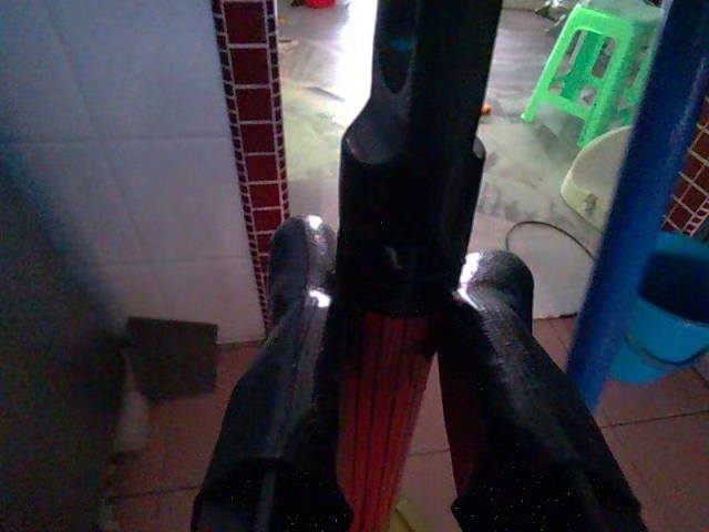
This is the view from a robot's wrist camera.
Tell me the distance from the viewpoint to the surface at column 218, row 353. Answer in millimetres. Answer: About 940 mm
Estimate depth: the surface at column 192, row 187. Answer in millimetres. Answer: About 685 mm
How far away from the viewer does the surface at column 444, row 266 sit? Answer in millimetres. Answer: About 75 mm
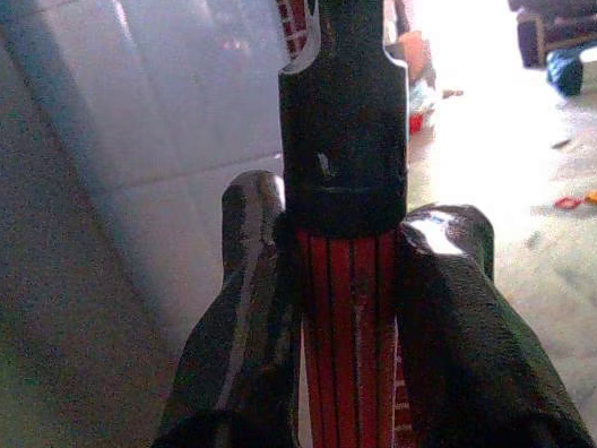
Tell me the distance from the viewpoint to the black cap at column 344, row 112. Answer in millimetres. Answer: About 74 mm
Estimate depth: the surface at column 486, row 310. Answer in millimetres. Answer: About 63 mm
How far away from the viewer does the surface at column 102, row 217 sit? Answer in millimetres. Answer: About 687 mm
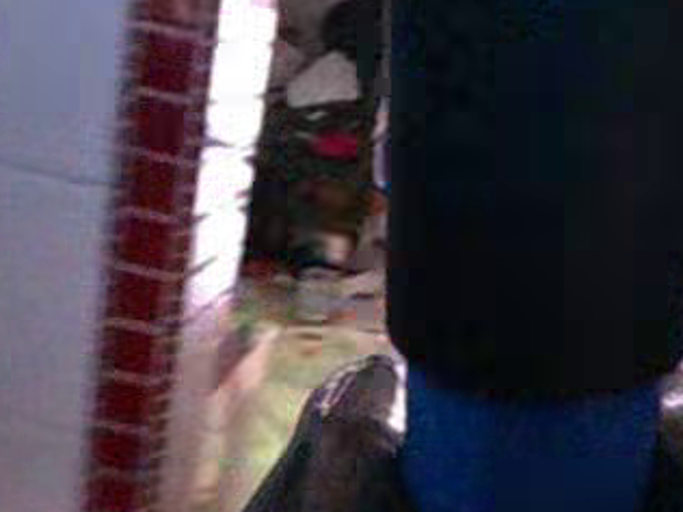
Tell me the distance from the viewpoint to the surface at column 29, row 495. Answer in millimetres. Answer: About 852 mm
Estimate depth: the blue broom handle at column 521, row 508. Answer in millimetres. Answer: About 62 mm
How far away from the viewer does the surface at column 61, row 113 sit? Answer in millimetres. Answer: About 767 mm
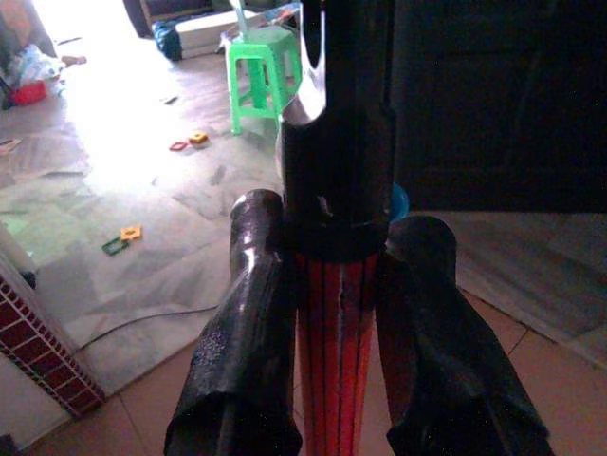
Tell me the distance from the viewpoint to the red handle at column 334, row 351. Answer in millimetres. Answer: About 100 mm
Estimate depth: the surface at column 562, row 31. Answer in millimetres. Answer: About 941 mm
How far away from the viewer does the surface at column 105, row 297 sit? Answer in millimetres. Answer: About 1139 mm
